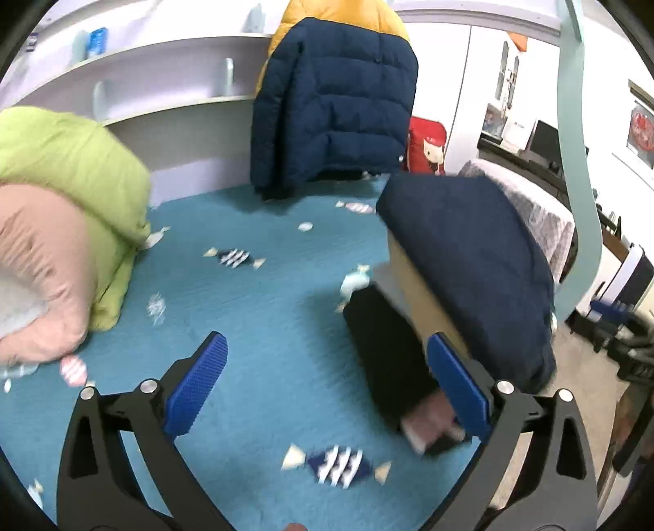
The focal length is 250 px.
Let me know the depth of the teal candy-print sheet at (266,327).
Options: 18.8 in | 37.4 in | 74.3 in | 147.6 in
18.8 in
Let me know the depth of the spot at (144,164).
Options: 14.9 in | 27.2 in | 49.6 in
27.2 in
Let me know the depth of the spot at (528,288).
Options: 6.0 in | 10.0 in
10.0 in
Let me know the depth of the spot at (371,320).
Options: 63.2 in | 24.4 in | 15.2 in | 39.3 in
15.2 in
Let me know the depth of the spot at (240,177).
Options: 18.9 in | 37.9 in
37.9 in
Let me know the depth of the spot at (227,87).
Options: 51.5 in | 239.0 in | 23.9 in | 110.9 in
23.9 in
